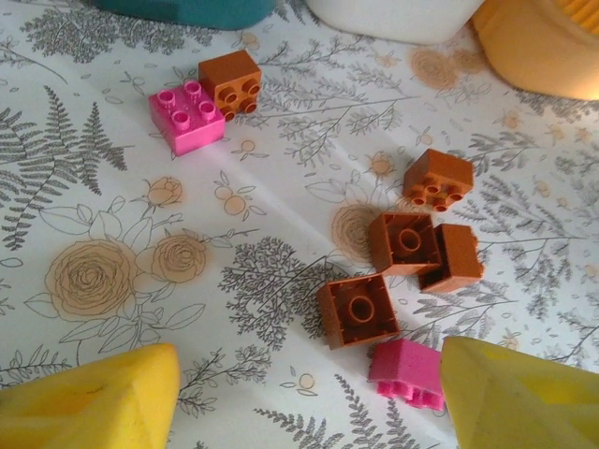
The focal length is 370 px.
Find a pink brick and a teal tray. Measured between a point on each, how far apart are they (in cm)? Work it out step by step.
Pink brick: pixel (185, 116), depth ≈ 19.9 cm
Teal tray: pixel (221, 14), depth ≈ 24.4 cm
Difference in the image plane ≈ 8.3 cm
Depth difference = 24.4 - 19.9 = 4.5 cm
Total distance = √(difference in the image plane² + depth difference²) = √(8.3² + 4.5²) = 9.4 cm
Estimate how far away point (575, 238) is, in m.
0.266
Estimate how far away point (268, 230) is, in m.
0.209
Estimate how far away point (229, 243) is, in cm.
20.0
